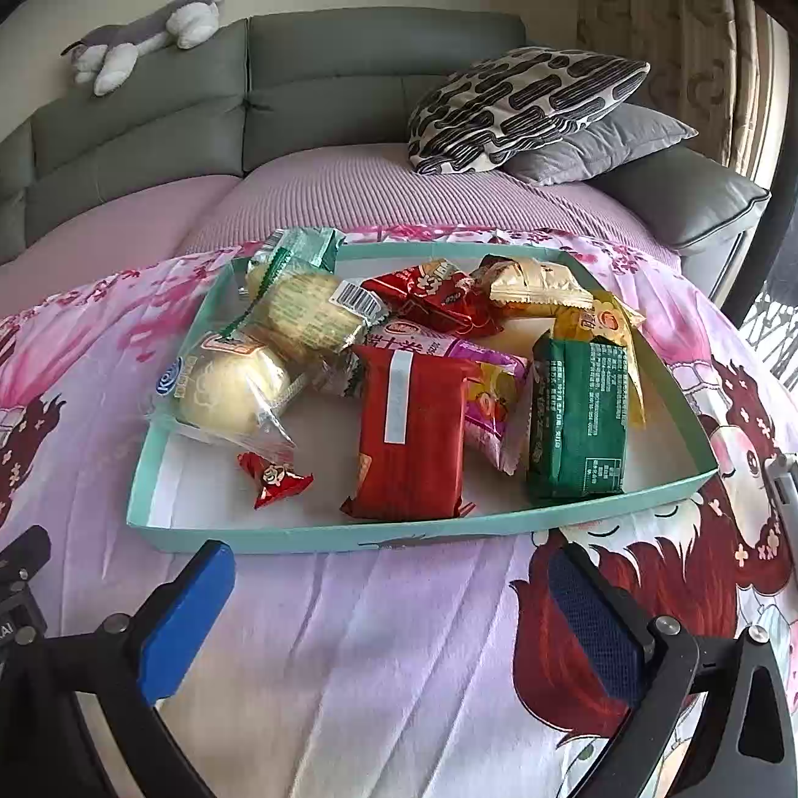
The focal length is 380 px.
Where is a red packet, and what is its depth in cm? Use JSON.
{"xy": [410, 458], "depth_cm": 14.6}
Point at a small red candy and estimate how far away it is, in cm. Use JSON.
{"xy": [277, 483], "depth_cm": 15.8}
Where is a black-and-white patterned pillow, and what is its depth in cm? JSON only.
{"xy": [479, 120], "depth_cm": 40.2}
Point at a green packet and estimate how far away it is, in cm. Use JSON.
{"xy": [577, 439], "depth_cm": 15.0}
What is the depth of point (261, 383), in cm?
16.4
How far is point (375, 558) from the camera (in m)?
0.155
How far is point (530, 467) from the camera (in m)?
0.168
